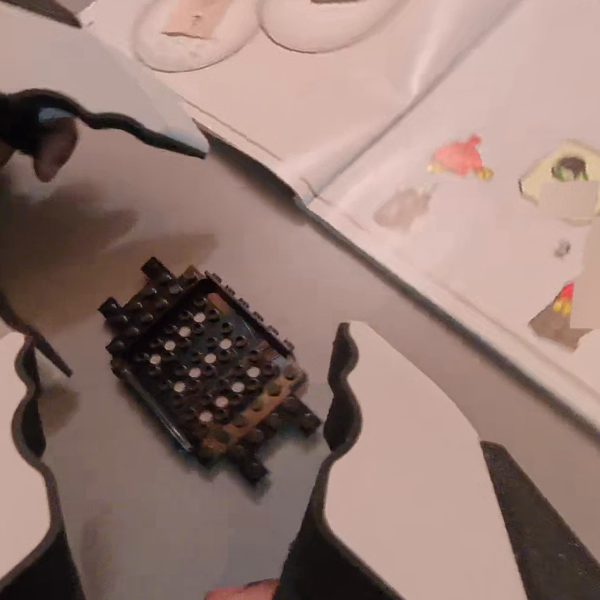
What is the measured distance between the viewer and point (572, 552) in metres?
0.07

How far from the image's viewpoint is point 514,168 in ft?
0.68

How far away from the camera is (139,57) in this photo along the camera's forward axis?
25.7 centimetres

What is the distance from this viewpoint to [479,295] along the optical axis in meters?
0.19

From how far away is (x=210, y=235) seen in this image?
0.692 ft

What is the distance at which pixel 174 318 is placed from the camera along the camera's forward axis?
188 millimetres

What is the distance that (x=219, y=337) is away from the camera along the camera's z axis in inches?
7.30
